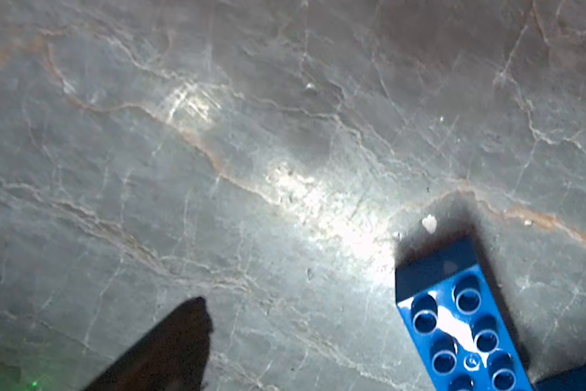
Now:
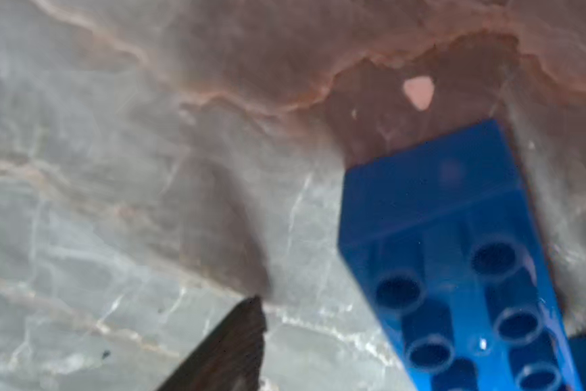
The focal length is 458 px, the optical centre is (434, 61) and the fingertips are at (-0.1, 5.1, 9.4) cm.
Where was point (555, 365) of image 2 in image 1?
[512, 369]
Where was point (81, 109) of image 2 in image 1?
[271, 246]
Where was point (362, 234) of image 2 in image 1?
[407, 295]
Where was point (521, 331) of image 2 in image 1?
[490, 345]
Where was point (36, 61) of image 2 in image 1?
[256, 224]
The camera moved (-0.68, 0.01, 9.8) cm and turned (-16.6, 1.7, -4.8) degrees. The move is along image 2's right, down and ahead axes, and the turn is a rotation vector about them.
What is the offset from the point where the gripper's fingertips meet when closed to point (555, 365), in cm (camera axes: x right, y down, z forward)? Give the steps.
In image 1: (512, 369)
Lens distortion: small, but non-square pixels can throw off triangulation
Estimated depth ≈ 8.5 cm
Right of the camera ≈ 2.3 cm
Down from the camera ≈ 5.3 cm
Offset = (right, down, depth) - fingertips = (2.3, 5.3, 8.5) - (-0.1, 5.1, 9.4) = (2.4, 0.2, -0.9) cm
If I closed now, would that point be between the fingertips? maybe
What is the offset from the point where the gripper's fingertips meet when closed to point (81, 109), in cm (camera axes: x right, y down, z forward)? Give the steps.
In image 1: (271, 246)
Lens distortion: small
With the camera's turn undone = (271, 246) rotated by (16.6, -1.7, 4.8) degrees = (258, 92)
Shift in x = 258 - 81 = 177 px
Pixels from centre = 258 - 434 = -176 px
Depth = (focal length × move right - pixels from centre × move ahead) / shift = (458 × (-0.68) - (-176) × 9.8) / 177 = (-311.44 - (-1724.8)) / 177 = 1413.36 / 177 = 8.0 cm
Right of the camera = (x - centre x) × depth / focal length = (81 - 434) × 8.0 / 458 = -6.2 cm
Down from the camera = (y - centre y) × depth / focal length = (109 - 61) × 8.0 / 458 = 0.8 cm
Offset = (right, down, depth) - fingertips = (-6.2, 0.8, 8.0) - (-0.1, 5.1, 9.4) = (-6.1, -4.3, -1.4) cm
If I closed now, would that point be between the fingertips? no
